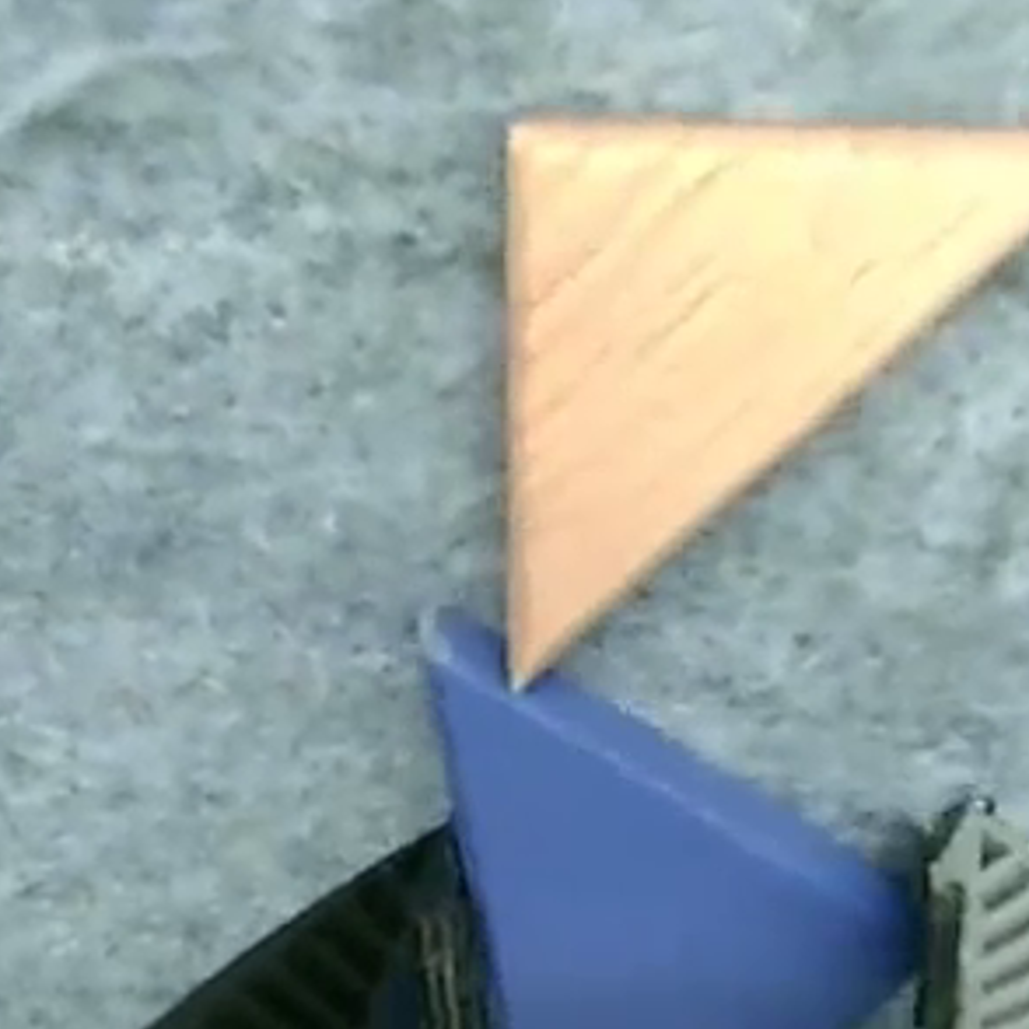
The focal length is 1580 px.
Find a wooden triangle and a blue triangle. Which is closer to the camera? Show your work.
Wooden triangle: pixel (715, 278), depth: about 9.0 cm
Blue triangle: pixel (691, 943), depth: about 11.4 cm
Comparison: 9.0 < 11.4
Answer: wooden triangle
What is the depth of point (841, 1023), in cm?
11.7
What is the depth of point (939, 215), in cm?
8.8
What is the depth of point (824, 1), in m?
0.090
